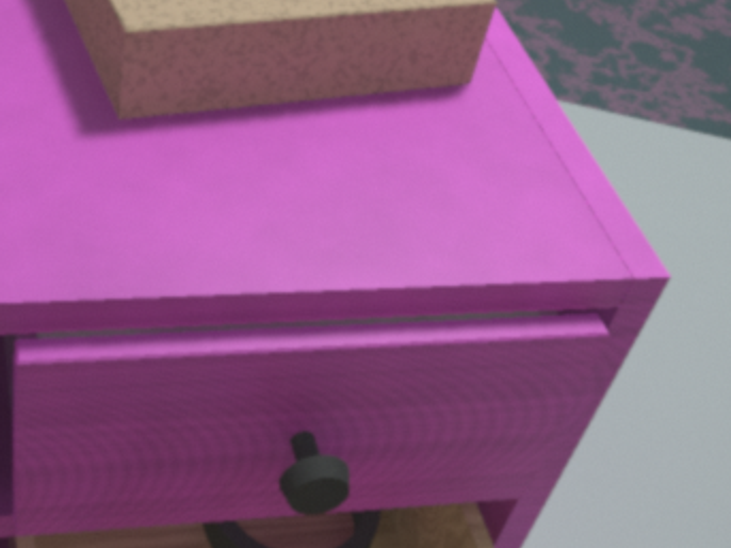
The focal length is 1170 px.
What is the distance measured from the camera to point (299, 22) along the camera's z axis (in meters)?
0.478

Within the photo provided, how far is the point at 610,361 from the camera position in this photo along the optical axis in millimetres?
498

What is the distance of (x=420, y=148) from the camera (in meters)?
0.500

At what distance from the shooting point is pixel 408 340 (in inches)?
17.27

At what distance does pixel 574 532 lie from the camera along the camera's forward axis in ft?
2.334

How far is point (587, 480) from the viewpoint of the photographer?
2.439 ft

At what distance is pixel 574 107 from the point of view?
3.473 ft

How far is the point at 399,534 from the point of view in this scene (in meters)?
0.650
